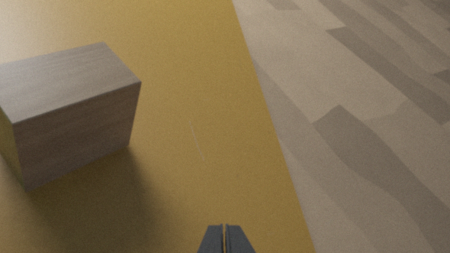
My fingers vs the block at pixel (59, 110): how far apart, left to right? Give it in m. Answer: left: 0.069m
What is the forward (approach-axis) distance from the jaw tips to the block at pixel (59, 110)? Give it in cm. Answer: ~5.9cm
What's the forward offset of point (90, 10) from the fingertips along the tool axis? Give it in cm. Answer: ~22.7cm
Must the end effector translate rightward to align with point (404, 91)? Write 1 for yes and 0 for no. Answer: 1
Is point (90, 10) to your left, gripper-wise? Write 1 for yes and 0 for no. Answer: 1
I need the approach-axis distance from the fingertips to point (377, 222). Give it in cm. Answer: ~11.4cm
